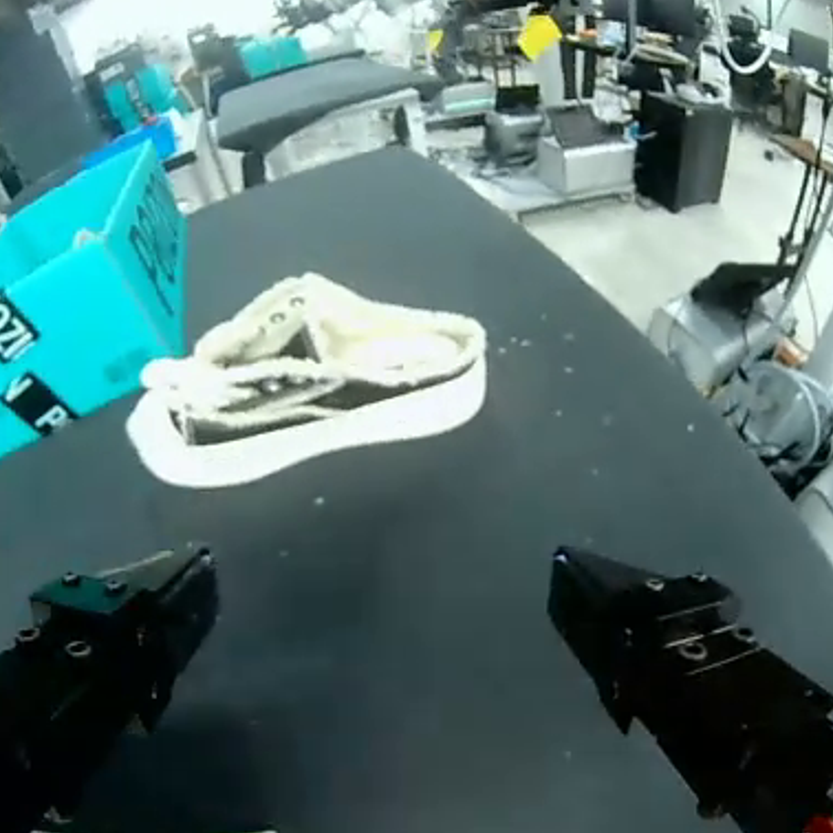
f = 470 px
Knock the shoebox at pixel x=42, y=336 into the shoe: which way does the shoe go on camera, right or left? Right
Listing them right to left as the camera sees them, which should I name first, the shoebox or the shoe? The shoe
